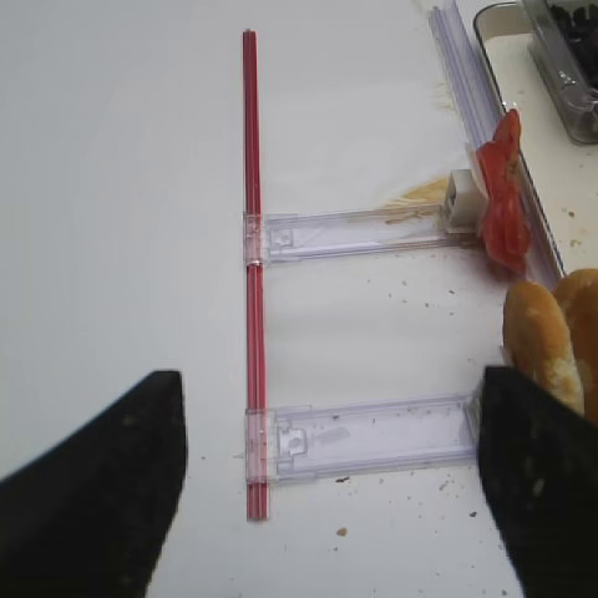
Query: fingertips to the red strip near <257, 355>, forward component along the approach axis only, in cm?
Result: Around 21.5 centimeters
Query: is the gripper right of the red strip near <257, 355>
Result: Yes
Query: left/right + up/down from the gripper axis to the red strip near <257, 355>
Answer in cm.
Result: 4.1 centimeters to the left and 10.8 centimeters down
